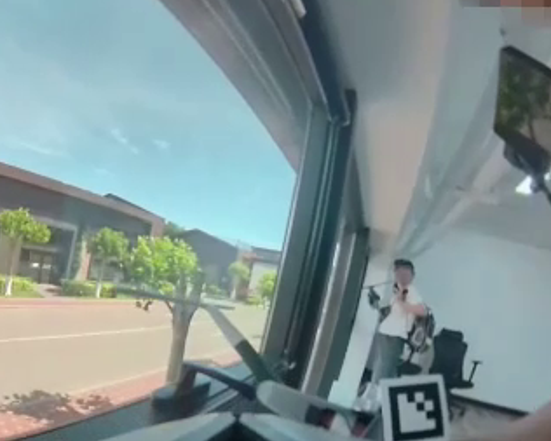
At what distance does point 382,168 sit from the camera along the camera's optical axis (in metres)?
1.222

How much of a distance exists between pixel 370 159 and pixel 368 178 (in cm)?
18.9

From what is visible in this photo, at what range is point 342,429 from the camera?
0.644 feet

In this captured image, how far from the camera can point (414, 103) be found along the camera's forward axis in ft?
2.603

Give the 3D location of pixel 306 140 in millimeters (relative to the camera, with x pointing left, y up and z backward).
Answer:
(-88, 228, -777)

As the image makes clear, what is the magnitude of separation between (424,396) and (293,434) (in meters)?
0.208

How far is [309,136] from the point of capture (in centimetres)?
77.8

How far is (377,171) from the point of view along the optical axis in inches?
49.89

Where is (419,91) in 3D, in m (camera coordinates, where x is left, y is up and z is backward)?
(-0.412, 0.383, -0.741)

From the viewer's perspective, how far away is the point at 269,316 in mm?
655

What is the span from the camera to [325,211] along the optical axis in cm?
73.4

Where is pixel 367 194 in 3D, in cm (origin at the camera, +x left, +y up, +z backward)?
(-52.1, 16.0, -155.2)

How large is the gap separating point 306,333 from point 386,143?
787mm

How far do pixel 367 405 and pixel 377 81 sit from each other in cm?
81.5

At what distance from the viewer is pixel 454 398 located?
7.692ft

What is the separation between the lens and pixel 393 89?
76.8 centimetres
